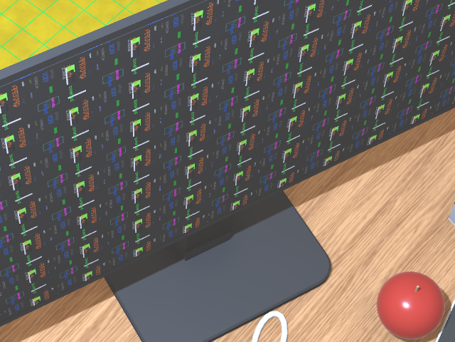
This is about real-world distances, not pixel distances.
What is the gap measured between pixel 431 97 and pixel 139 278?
1.178 ft

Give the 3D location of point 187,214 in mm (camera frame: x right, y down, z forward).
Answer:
(-39, 43, 1257)

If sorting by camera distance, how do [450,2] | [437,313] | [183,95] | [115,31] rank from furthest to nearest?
[437,313], [450,2], [183,95], [115,31]

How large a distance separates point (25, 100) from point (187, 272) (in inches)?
17.15

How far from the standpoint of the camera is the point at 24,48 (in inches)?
92.08

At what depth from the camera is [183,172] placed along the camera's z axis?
46.66 inches

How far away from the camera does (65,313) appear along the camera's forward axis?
1.34 meters

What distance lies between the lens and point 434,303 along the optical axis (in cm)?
129.8

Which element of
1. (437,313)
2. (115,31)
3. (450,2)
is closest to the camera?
(115,31)

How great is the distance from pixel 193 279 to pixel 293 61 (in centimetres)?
31.8

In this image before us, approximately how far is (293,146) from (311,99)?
0.07m

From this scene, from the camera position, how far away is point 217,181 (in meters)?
1.24

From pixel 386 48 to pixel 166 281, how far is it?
344 mm

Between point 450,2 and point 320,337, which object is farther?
point 320,337

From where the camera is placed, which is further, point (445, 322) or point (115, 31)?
point (445, 322)

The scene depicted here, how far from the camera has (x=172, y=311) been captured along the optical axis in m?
1.33

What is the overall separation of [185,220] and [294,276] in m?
0.16

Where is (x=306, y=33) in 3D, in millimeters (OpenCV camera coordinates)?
(68, -118, 1107)

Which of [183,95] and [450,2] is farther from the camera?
[450,2]

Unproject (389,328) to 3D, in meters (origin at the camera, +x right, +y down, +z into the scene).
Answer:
(0.165, 0.160, 1.313)

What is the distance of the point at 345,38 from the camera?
115.0 centimetres

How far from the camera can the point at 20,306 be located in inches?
48.14

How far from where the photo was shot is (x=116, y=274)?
1352mm
